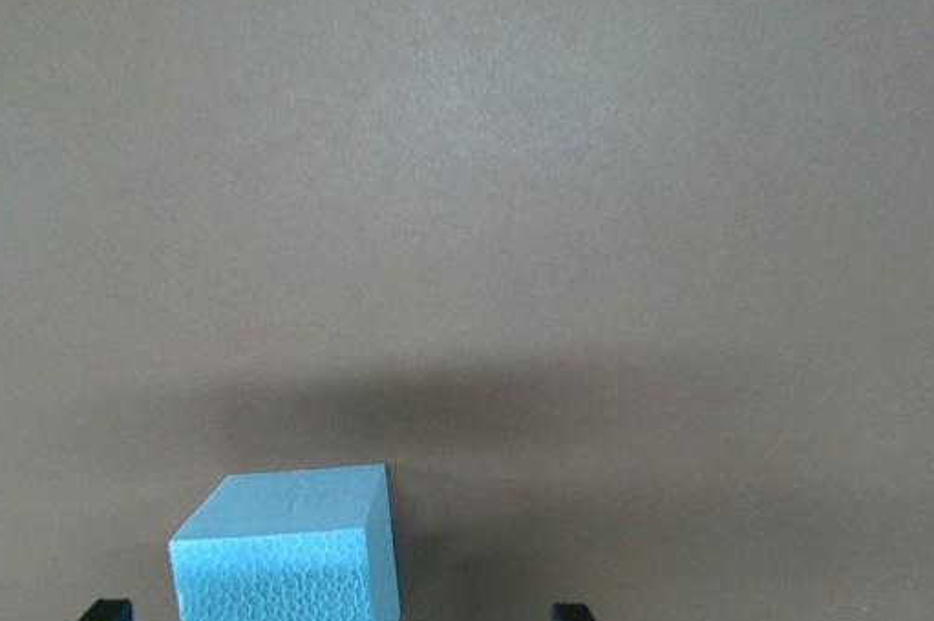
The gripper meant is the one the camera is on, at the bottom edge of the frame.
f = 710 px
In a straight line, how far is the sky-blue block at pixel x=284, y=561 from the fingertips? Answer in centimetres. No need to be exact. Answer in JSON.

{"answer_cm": 2}

